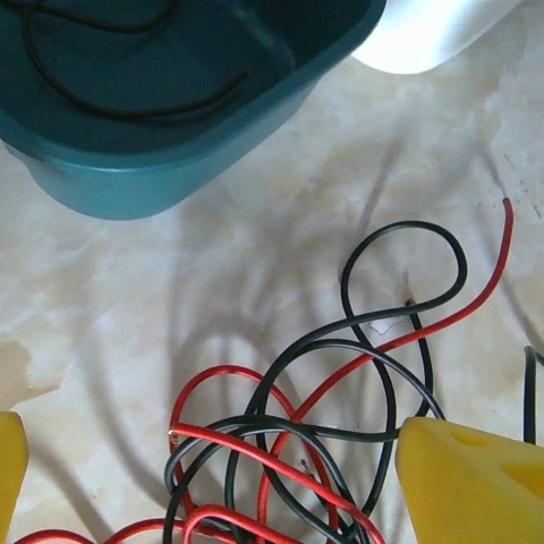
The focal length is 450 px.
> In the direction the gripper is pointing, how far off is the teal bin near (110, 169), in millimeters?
53
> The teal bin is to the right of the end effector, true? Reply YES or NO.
NO
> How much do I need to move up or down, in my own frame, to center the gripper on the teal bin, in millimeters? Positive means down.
-45
